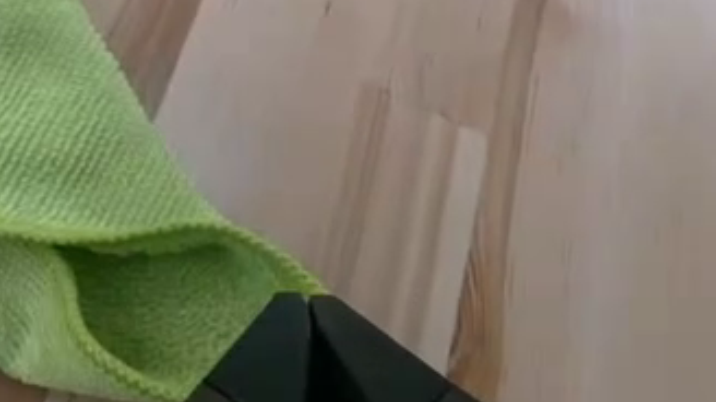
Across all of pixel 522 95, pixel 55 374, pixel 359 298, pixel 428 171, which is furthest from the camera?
pixel 522 95

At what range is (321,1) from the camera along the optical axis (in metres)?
0.20

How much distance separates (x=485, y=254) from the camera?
194 millimetres

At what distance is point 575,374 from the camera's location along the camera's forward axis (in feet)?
0.64

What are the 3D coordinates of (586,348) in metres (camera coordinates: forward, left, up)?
(0.199, -0.060, -0.040)

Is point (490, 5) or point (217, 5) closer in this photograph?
point (217, 5)

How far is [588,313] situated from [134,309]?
0.12 meters

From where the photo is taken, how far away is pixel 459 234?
0.19 metres

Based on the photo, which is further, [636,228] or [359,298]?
[636,228]

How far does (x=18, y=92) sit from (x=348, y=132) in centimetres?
8.2

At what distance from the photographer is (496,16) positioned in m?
0.22

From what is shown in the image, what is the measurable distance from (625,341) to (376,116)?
93mm

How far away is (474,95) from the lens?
0.21 metres

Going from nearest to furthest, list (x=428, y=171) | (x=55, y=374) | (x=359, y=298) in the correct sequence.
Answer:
(x=55, y=374)
(x=359, y=298)
(x=428, y=171)

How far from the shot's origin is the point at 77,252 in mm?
145

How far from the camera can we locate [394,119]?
0.637ft

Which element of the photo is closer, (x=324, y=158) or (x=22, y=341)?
(x=22, y=341)

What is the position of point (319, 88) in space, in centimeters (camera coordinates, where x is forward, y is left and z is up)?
(18.7, 1.1, 2.9)

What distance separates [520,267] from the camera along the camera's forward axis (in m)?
0.20

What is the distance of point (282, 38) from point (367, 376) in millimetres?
127

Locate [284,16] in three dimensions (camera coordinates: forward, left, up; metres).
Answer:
(0.189, 0.020, 0.049)

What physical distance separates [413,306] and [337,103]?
0.183 feet
